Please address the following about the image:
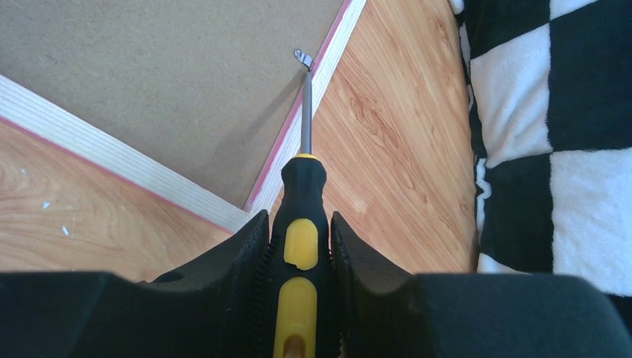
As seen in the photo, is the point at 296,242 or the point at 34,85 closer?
the point at 296,242

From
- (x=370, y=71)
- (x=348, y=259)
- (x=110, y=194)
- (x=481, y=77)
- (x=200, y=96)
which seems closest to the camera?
(x=348, y=259)

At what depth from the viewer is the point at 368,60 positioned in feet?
0.972

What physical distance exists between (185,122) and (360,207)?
0.554ft

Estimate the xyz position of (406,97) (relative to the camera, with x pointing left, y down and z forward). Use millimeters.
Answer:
(-99, -85, 340)

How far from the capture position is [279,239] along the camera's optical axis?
0.354ft

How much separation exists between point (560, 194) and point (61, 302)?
1.442 feet

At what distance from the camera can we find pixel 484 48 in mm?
385

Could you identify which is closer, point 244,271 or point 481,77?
point 244,271

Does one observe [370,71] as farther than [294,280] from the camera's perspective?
Yes

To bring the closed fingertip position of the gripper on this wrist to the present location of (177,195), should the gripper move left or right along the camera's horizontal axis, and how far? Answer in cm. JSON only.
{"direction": "left", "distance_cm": 7.1}

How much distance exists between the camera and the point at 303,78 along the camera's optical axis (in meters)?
0.241

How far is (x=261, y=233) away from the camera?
0.400ft

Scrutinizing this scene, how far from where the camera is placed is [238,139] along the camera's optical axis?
206 millimetres

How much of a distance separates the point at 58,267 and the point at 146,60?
0.359ft

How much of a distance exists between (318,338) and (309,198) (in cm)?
4.5

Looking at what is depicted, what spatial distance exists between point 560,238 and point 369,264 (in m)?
0.376

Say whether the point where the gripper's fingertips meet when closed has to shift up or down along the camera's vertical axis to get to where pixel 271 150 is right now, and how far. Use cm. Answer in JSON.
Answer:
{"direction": "up", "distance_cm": 3.8}

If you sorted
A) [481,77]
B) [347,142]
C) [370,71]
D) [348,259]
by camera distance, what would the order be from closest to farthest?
[348,259] < [347,142] < [370,71] < [481,77]

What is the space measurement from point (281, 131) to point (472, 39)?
0.315 meters

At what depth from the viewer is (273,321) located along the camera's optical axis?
95 mm

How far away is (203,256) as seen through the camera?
9.3 centimetres

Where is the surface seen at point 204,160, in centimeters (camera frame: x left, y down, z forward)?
(6.5, -1.0, 19.1)

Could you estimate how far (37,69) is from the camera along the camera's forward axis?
0.457 feet

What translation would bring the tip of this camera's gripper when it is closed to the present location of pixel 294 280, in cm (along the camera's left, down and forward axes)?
(0.0, 1.2, -5.1)

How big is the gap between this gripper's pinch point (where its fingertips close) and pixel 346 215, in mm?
135

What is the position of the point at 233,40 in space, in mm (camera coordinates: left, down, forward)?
(50, -86, 202)
